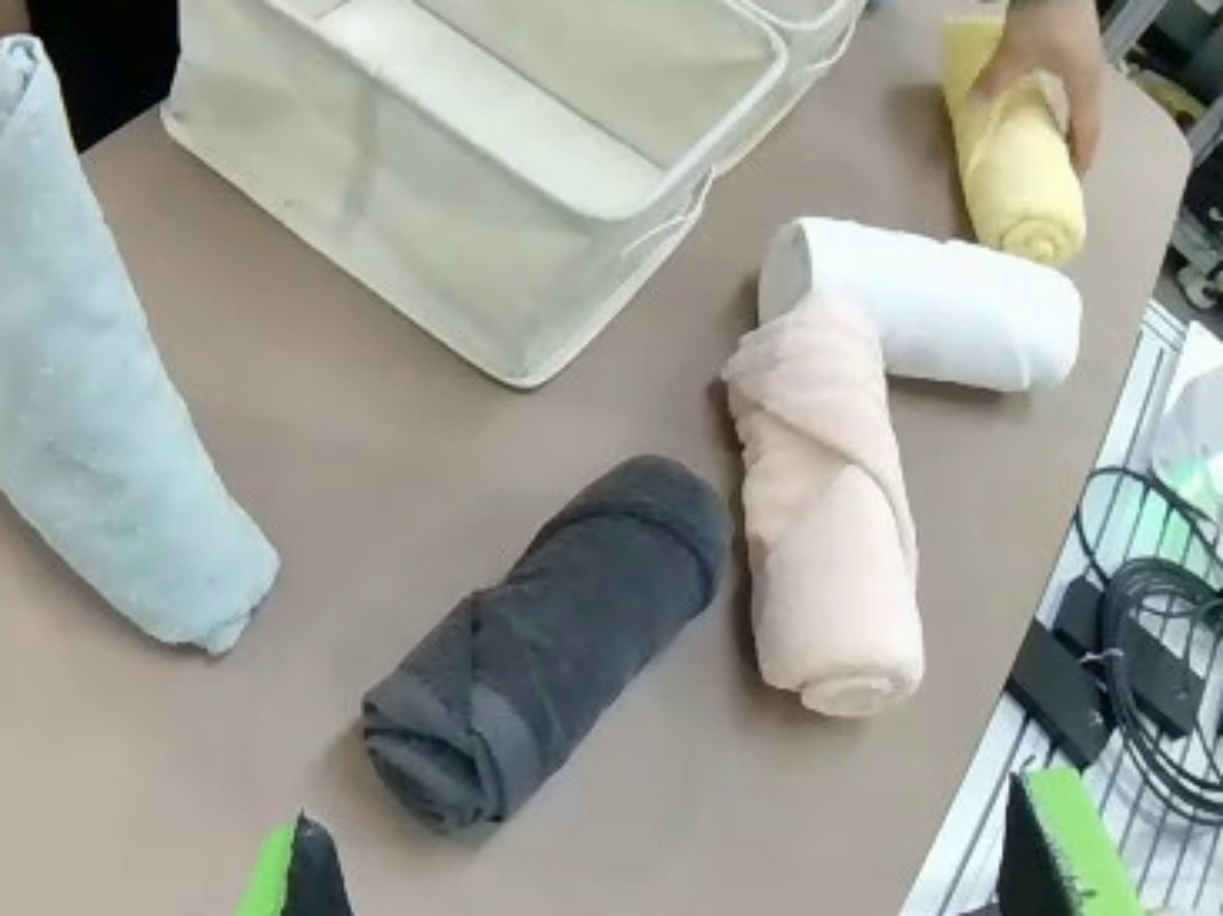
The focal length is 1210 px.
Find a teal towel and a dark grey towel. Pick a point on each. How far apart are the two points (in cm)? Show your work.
Teal towel: at (58, 389), depth ≈ 45.1 cm
Dark grey towel: at (489, 707), depth ≈ 47.4 cm
Difference across the image ≈ 21.1 cm
Depth difference = 47.4 - 45.1 = 2.3 cm
Distance = √(difference across the image² + depth difference²) = √(21.1² + 2.3²) = 21.2 cm
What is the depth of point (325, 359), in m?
0.622
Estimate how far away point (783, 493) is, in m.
0.608
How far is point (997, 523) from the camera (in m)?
0.715
